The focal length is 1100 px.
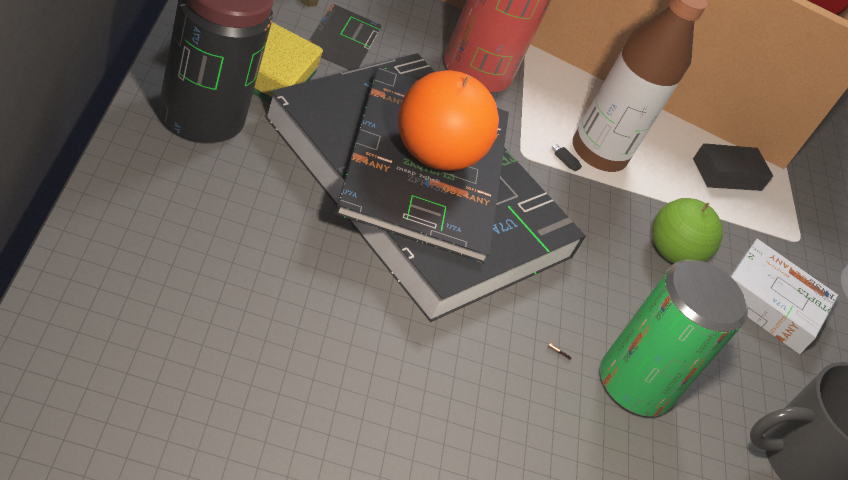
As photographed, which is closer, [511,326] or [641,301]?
[511,326]

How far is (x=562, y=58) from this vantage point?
45.25 inches

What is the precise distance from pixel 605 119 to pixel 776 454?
336 millimetres

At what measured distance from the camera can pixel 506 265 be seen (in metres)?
0.883

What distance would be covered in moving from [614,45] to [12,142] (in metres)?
0.614

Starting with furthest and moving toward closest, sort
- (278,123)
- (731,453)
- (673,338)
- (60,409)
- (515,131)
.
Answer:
(515,131) → (278,123) → (731,453) → (673,338) → (60,409)

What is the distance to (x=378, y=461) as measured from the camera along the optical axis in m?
0.761

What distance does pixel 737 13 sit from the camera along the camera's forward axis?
1.054 meters

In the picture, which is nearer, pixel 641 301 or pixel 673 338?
pixel 673 338

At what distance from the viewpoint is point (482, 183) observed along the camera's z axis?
922mm

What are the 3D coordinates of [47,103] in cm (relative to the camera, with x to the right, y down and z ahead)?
(-28.0, -10.2, 81.7)

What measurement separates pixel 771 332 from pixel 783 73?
0.271 meters

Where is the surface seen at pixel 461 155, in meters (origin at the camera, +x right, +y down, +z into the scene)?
(0.030, -0.067, 0.875)

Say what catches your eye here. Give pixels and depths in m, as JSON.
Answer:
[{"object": "mug", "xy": [809, 430], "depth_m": 0.833}, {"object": "box", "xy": [732, 167], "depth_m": 1.078}]

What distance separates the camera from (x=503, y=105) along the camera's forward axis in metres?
1.070

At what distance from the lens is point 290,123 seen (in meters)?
0.928

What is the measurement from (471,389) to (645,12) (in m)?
0.463

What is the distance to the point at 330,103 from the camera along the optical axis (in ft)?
3.101
